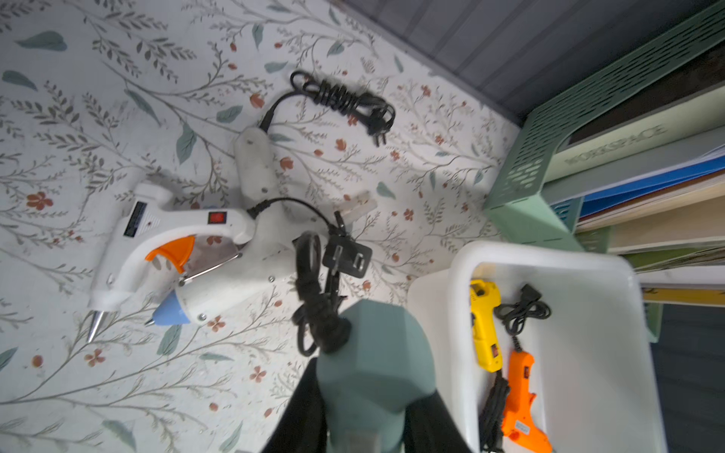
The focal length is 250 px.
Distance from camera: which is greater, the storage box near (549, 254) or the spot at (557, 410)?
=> The spot at (557, 410)
